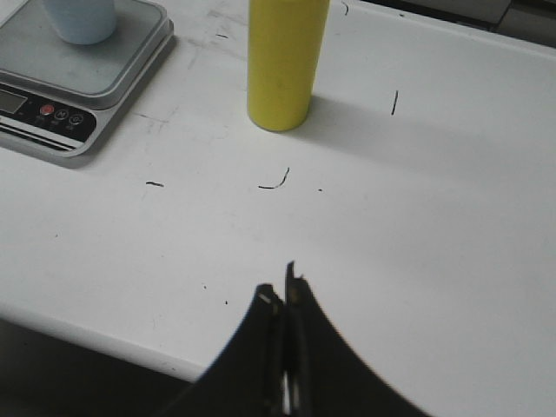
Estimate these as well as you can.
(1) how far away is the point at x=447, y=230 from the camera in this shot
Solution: About 378 mm.
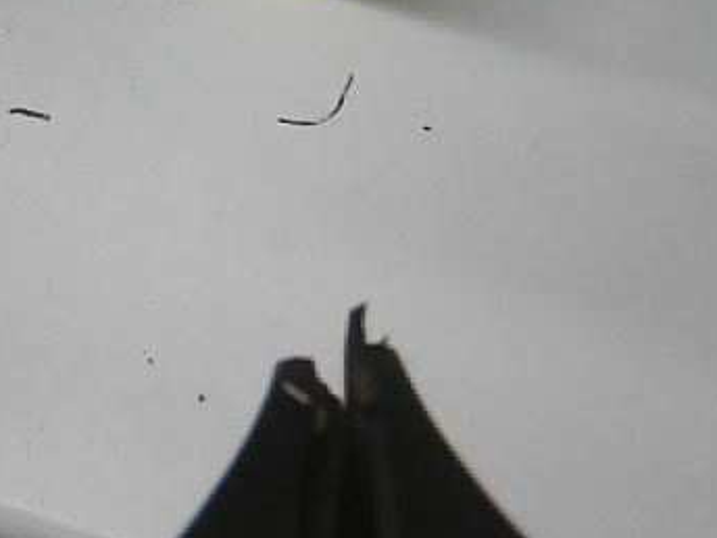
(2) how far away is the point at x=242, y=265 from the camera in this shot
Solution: About 355 mm.
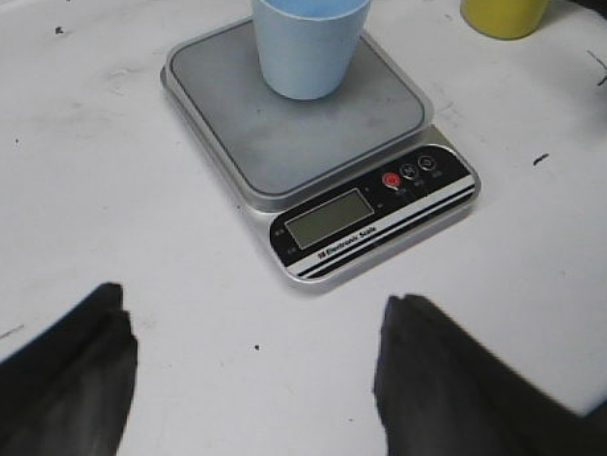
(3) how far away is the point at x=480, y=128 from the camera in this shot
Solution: About 474 mm.
